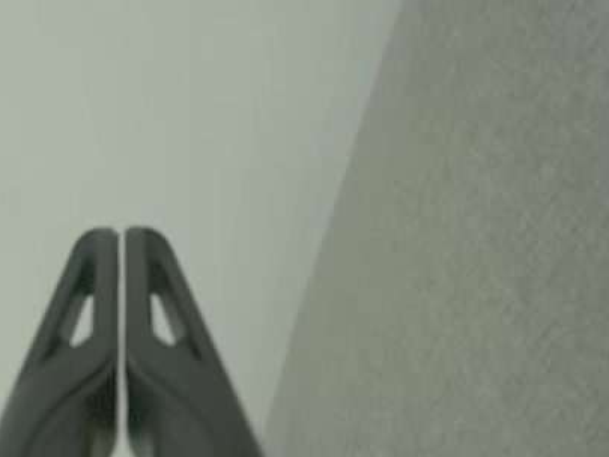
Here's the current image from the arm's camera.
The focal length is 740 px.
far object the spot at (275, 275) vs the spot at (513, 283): the spot at (275, 275)
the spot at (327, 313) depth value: 46.5 cm
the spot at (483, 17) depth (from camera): 30.9 cm
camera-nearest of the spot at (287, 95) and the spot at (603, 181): the spot at (603, 181)
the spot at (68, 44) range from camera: 60.3 cm
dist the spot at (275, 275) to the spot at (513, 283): 54.0 cm
